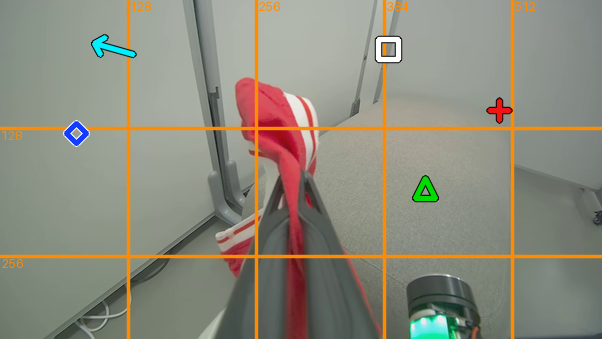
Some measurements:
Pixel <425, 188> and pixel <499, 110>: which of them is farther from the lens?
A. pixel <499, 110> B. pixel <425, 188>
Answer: A.
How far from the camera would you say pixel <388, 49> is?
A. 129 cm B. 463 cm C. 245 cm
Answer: A.
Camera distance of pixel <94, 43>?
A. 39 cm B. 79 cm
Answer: A.
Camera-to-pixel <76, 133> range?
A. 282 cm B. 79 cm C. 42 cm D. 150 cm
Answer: C.
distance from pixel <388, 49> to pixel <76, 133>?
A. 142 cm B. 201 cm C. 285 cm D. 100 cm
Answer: A.
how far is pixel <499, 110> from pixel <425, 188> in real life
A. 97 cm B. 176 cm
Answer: A.
